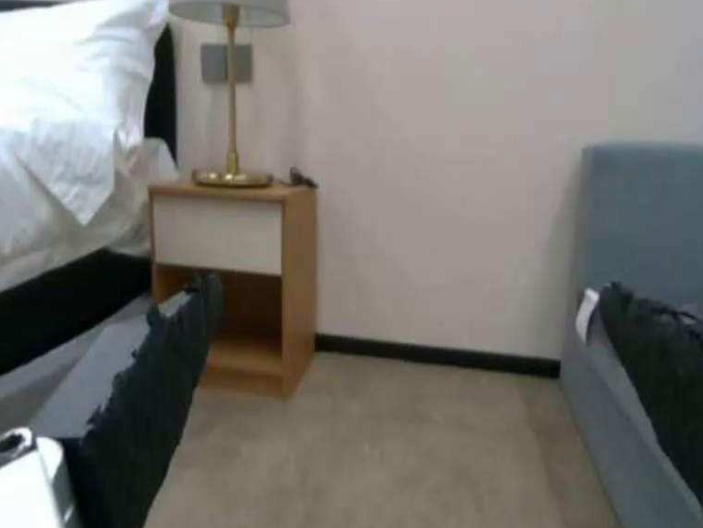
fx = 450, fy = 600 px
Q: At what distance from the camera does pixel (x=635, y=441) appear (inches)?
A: 30.6 in.
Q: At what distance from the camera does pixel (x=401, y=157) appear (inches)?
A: 56.9 in.
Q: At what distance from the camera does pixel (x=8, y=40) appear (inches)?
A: 53.9 in.
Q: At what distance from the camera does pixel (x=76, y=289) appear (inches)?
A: 41.7 in.
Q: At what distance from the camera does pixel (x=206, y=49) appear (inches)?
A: 59.7 in.
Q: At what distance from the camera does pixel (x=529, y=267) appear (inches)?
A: 55.2 in.
